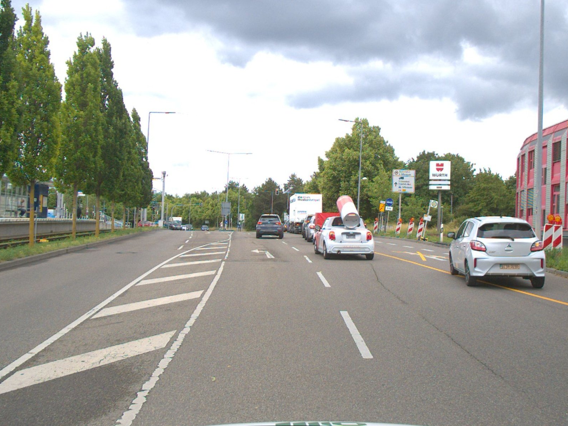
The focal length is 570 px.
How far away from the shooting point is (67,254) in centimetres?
1921

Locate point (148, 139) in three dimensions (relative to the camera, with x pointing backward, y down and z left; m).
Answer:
(-57.08, -6.93, 13.46)

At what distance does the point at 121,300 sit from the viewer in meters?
9.70

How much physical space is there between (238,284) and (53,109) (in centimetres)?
1293

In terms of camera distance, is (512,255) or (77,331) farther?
(512,255)

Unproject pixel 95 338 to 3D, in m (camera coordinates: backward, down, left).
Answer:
(-6.73, 1.39, 2.20)

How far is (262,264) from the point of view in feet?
54.3

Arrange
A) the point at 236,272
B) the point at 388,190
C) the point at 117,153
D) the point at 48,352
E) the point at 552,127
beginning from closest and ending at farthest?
the point at 48,352, the point at 236,272, the point at 117,153, the point at 552,127, the point at 388,190

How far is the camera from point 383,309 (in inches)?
357

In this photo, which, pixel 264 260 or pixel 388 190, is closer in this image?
pixel 264 260

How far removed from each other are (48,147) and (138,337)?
16.4 meters

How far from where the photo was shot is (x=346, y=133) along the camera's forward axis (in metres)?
65.4

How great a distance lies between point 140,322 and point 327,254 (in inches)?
479

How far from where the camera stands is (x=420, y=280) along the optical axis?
1321cm

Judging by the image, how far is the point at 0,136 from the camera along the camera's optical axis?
51.4 ft

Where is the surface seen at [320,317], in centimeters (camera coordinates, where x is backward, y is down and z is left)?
(-842, 146, -54)

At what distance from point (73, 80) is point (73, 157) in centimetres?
342

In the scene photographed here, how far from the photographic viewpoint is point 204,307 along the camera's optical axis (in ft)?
29.1

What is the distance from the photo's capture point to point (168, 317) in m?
8.15

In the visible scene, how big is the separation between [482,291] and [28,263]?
1146cm

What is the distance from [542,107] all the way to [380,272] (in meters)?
9.00

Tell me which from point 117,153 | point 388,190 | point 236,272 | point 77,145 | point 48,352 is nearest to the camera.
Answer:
point 48,352

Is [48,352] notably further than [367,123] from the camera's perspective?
No
